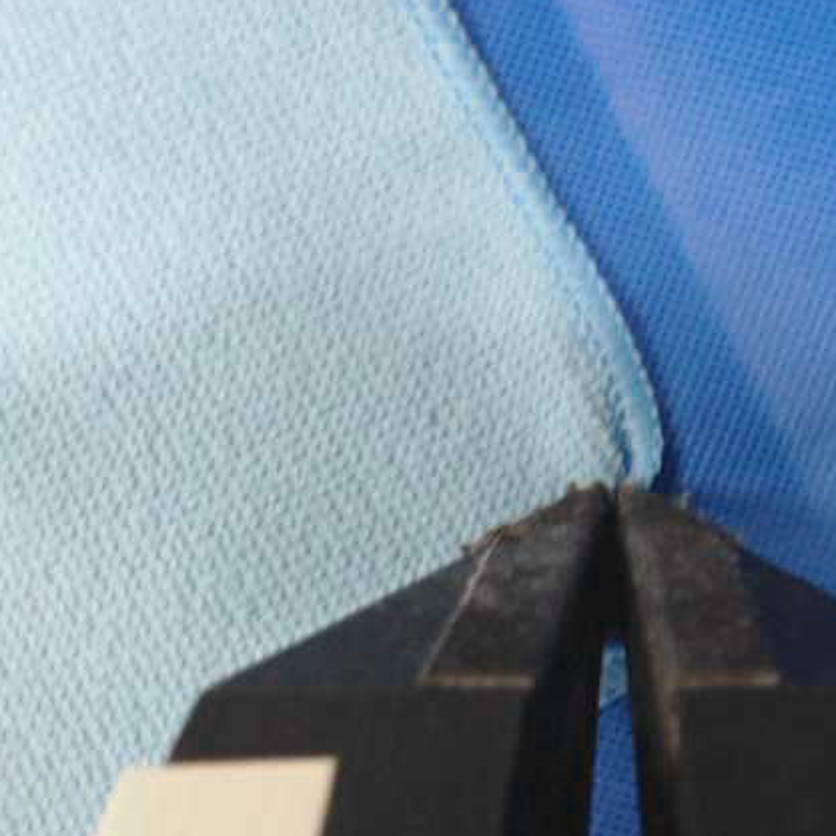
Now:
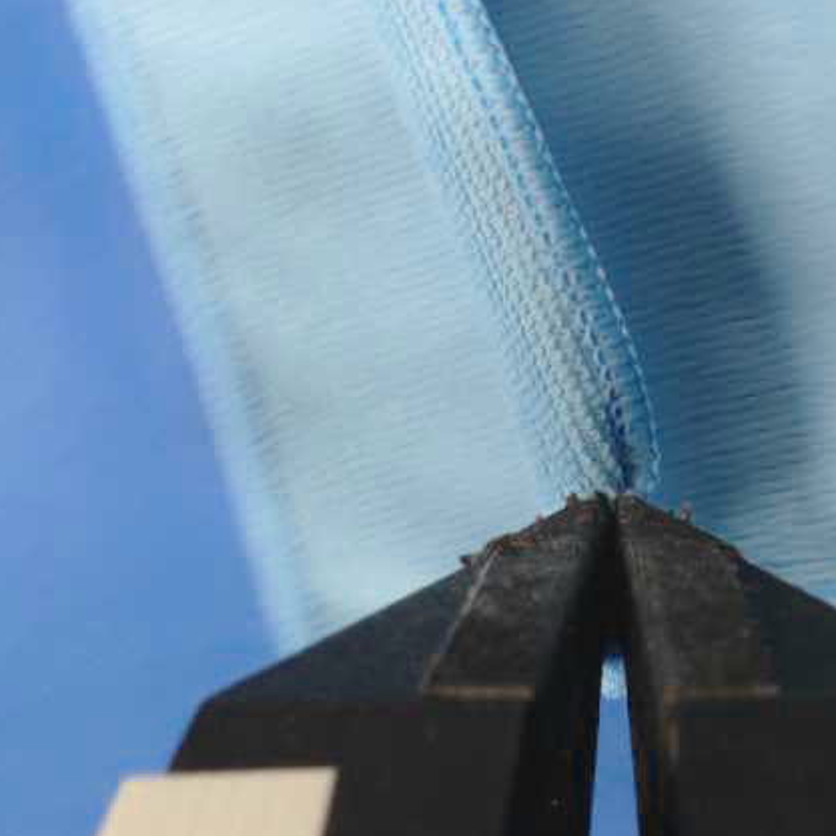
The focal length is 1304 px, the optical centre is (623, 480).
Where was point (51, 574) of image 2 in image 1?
out of view
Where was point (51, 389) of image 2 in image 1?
out of view
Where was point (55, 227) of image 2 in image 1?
out of view
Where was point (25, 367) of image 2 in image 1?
out of view
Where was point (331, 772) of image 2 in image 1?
on the gripper
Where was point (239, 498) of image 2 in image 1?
out of view
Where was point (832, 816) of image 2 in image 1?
on the gripper
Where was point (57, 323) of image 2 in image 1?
out of view
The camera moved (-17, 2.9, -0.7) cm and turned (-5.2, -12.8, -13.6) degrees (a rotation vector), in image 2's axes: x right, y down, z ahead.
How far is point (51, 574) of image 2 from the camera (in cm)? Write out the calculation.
In image 1: out of view, so can't triangulate
Depth ≈ 21.4 cm
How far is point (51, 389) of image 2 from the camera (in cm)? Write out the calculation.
In image 1: out of view, so can't triangulate
Depth ≈ 21.4 cm
